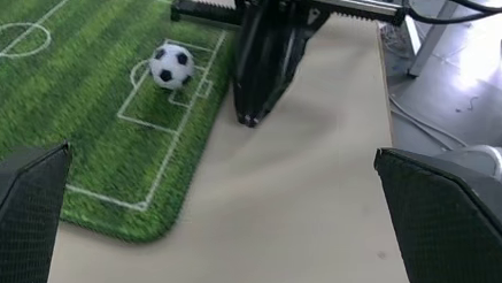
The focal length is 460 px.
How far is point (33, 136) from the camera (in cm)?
18.6
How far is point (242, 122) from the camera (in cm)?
20.8
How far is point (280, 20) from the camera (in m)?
0.216
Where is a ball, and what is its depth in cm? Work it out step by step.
Pixel: (172, 62)
Edge pixels: (171, 44), (171, 89)
Apparent size = 89 - 44 = 45 px
Real size ~ 2.1 cm
Depth = focal length * real size / apparent size = 460 * 2.1 / 45 = 21.5 cm
